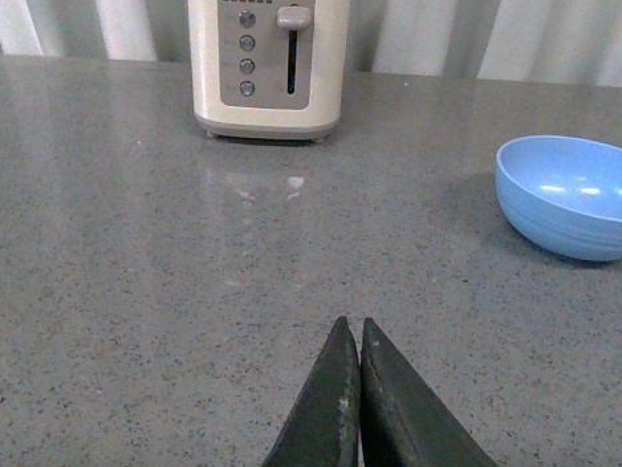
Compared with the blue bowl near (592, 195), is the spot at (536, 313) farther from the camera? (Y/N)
N.

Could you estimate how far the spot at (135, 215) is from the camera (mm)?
Estimated at 410 mm.

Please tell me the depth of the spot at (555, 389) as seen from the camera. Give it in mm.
Looks like 286 mm.

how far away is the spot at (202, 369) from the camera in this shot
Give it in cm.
28.1 cm from the camera.

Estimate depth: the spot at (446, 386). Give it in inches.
Roughly 11.1 in from the viewpoint.

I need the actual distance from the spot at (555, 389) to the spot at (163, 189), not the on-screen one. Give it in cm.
Around 32.6 cm, point to point.

